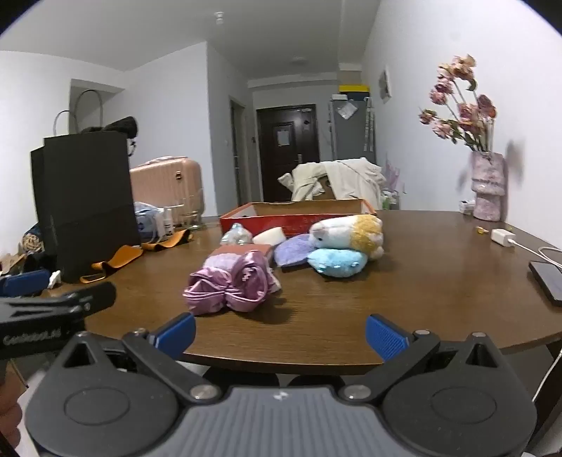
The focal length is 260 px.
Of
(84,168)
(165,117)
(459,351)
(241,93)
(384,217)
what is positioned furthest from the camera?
(241,93)

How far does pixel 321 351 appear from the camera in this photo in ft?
0.777

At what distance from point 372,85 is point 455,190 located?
2.284 m

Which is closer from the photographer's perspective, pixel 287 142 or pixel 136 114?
pixel 136 114

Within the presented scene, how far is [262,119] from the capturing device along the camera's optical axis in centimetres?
468.2

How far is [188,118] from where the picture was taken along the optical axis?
9.034ft

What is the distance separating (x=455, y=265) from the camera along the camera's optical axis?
39.0 cm

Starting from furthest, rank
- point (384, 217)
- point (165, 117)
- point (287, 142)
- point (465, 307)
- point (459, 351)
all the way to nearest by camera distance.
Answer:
1. point (287, 142)
2. point (165, 117)
3. point (384, 217)
4. point (465, 307)
5. point (459, 351)

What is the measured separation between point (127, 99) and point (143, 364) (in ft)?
13.315

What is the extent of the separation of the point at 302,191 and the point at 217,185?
78.41 inches

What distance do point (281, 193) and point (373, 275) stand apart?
4.886m

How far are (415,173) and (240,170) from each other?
3.124 metres

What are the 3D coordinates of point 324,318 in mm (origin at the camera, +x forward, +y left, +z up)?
(292, -48, -74)

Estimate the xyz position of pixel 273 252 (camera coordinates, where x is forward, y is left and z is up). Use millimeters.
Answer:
(478, 16, 3)

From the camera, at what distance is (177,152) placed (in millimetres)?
2909

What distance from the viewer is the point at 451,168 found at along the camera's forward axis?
1.094 m

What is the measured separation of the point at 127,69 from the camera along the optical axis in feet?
8.310

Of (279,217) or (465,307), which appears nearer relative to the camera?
(465,307)

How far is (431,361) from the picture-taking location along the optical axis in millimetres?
77

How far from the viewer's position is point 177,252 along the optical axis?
587 millimetres

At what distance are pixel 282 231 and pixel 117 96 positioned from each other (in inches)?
155.52

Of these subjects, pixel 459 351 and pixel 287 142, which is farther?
pixel 287 142

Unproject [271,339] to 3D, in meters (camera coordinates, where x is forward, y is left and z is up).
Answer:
(0.262, 0.011, -0.088)
